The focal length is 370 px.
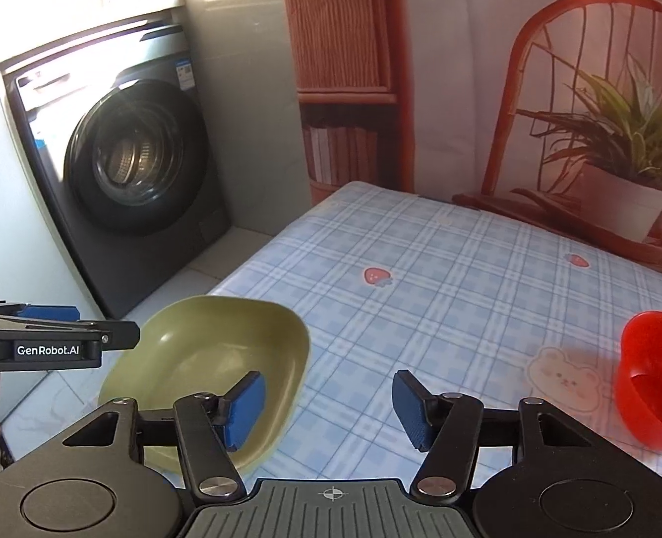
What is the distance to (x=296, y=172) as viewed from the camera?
3.853 feet

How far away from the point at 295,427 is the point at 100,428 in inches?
7.04

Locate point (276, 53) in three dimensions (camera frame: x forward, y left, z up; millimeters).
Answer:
(938, 153, 618)

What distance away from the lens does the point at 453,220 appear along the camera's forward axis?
0.424 metres

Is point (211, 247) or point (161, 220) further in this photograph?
point (211, 247)

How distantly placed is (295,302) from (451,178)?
0.333 m

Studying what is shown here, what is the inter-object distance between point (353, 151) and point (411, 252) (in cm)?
27.3

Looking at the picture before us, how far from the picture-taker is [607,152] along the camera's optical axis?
0.370 metres

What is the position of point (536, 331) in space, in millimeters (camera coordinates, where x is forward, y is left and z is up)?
(276, -172, -50)

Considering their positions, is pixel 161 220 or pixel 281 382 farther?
pixel 161 220

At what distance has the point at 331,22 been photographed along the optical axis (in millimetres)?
462

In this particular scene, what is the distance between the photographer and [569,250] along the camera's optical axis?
1.186ft

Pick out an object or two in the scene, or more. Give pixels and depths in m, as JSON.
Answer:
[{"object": "smooth checked cloth", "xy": [445, 292], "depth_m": 0.326}, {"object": "green dish", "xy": [207, 371], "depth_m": 0.277}]

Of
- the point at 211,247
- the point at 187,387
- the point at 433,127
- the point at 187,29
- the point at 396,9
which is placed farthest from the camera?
the point at 211,247

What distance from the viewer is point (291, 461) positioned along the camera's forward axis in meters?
0.212

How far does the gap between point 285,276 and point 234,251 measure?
40.22 inches

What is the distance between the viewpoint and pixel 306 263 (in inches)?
14.88

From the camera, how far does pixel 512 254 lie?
36.3cm
